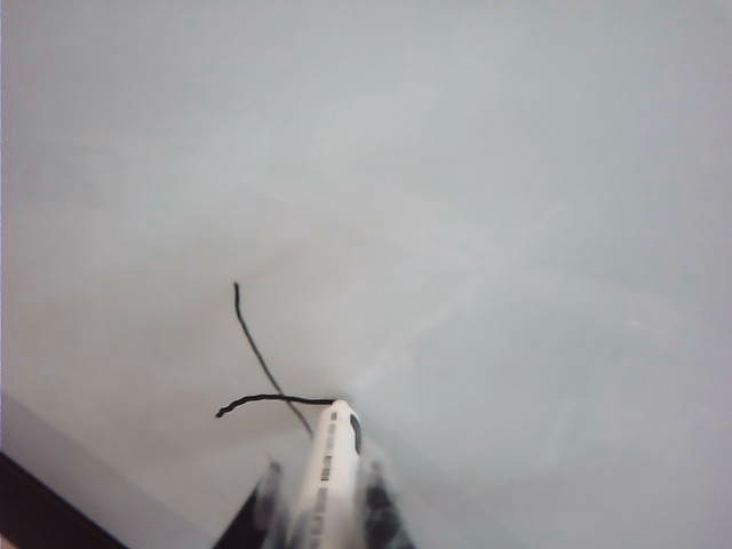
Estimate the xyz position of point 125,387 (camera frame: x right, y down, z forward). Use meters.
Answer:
(-0.123, 0.057, 0.260)

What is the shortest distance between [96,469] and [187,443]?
0.097m

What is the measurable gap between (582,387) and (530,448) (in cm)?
2.9

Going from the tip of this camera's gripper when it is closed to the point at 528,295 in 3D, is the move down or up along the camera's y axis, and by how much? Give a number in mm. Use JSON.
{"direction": "up", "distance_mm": 31}

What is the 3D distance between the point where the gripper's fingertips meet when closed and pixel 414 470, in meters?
0.104

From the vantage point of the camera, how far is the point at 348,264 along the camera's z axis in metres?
0.172

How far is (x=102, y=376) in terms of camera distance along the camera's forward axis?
0.267 m

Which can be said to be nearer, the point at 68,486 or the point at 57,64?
the point at 57,64

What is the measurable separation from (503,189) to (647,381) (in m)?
0.064

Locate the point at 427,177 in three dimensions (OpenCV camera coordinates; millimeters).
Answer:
(16, -28, 152)

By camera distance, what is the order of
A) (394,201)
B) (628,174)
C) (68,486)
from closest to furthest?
(628,174)
(394,201)
(68,486)

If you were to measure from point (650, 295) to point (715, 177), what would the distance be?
0.032 metres

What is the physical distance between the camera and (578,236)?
0.139 m

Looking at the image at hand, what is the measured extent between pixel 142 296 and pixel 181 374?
0.127ft

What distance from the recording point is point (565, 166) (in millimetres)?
135

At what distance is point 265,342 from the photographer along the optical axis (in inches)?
7.98

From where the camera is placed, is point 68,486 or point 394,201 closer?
point 394,201

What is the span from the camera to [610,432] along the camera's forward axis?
0.149 m

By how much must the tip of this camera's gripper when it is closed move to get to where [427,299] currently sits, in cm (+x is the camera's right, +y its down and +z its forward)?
(2.6, -2.9, 6.7)

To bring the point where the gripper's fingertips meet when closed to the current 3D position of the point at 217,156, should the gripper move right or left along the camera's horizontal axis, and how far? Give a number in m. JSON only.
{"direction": "left", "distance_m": 0.045}

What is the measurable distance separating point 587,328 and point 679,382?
0.086ft

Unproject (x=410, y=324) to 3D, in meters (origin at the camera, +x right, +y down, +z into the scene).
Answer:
(0.012, 0.017, 0.169)

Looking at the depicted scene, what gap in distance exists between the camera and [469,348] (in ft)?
0.529

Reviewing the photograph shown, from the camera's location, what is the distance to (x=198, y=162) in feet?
0.617

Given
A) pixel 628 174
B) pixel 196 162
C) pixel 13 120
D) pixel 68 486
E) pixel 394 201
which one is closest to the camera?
pixel 628 174

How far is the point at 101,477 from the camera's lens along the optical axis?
0.308m

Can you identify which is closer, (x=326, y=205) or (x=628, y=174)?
(x=628, y=174)
